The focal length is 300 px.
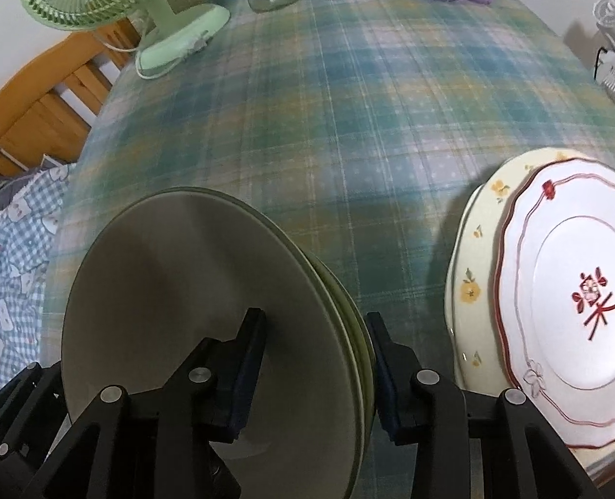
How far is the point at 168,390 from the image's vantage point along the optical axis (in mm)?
69

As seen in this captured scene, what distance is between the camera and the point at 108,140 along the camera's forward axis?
303 millimetres

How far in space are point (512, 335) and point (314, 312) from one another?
0.354 feet

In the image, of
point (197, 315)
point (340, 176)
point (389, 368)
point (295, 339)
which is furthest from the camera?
point (340, 176)

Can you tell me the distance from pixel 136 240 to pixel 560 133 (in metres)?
0.335

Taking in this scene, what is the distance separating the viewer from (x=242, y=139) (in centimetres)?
24.9

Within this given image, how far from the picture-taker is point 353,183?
8.37 inches

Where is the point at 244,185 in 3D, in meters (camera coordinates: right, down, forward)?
(-0.050, -0.051, 0.231)

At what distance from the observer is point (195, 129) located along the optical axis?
0.881ft

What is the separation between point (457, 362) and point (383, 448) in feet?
0.246

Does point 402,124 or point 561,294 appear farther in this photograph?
point 402,124

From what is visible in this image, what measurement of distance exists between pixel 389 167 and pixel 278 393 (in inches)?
6.75

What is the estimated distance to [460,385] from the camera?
0.401 ft

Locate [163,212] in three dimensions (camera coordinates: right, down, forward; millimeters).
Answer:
(-53, -13, 101)

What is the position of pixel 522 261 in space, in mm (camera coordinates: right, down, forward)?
(112, 7, 128)

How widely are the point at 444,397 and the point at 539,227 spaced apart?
13.1 centimetres

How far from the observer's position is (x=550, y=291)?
13.4cm

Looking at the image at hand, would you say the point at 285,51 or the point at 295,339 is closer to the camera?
the point at 295,339

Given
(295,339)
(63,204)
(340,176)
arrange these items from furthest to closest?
1. (63,204)
2. (340,176)
3. (295,339)

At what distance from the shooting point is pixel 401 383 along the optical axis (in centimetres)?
7.5

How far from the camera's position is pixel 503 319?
0.118 meters

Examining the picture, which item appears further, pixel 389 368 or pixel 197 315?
pixel 197 315

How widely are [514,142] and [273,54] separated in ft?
0.885
